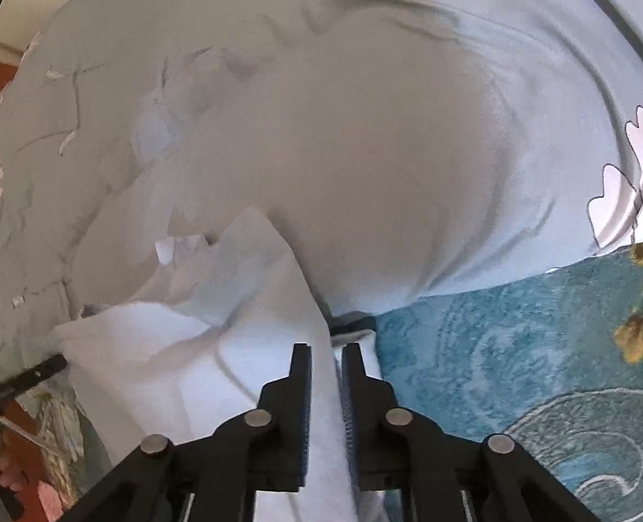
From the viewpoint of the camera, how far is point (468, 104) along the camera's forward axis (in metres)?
0.13

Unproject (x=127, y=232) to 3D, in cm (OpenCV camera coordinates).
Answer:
(-17.8, -2.7, 27.0)

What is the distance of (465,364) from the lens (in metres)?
0.15

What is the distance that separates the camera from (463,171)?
0.13 metres

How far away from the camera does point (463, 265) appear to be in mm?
137

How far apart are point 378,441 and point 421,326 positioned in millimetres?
98

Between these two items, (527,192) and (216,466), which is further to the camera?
(527,192)

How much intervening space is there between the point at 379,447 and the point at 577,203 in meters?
0.12

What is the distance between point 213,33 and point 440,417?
15.09 inches

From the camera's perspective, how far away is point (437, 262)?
140 mm

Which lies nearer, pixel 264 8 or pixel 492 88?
pixel 492 88

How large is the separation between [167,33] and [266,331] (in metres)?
0.46

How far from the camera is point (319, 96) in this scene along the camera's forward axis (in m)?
0.17

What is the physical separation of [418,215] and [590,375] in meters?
0.12

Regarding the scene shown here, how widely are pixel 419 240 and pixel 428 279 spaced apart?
0.02m

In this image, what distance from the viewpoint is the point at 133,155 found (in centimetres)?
30.8

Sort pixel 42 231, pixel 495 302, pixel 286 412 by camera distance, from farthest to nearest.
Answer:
pixel 42 231 → pixel 495 302 → pixel 286 412

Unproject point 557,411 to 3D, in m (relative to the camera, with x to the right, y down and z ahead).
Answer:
(0.114, 0.072, 0.120)

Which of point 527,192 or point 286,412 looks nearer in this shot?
point 286,412

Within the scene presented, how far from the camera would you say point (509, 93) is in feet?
0.40

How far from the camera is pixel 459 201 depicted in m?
0.13

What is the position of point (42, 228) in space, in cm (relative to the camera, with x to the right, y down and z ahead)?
(-48.0, -5.9, 42.9)

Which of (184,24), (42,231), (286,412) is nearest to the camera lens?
(286,412)
